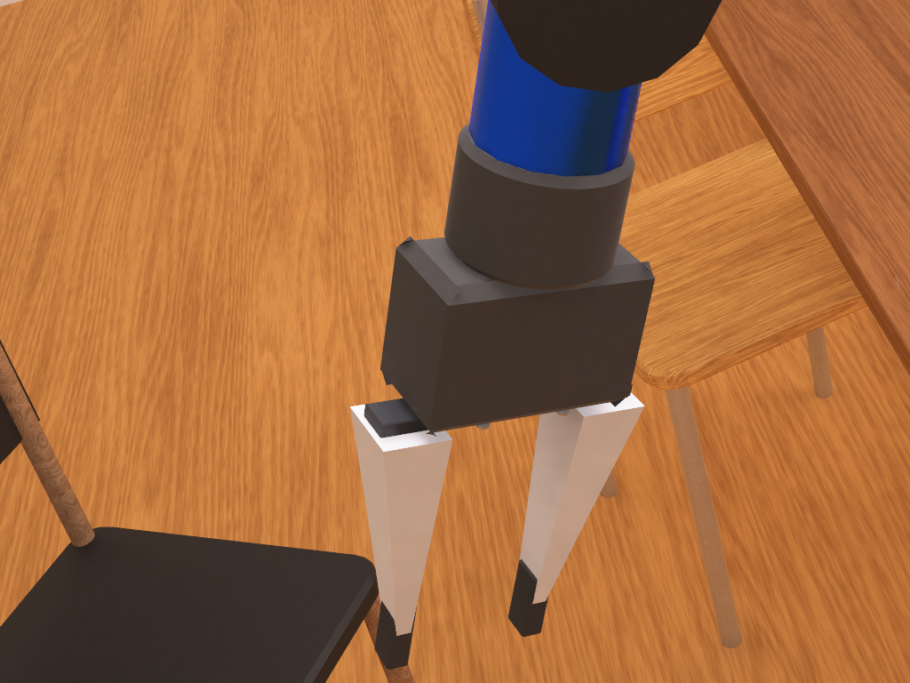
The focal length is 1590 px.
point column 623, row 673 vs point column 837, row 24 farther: point column 623, row 673
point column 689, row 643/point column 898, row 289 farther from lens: point column 689, row 643
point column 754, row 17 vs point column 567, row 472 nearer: point column 567, row 472
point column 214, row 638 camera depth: 167 centimeters
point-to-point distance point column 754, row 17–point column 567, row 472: 133 centimeters
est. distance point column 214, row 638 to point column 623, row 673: 66 centimeters
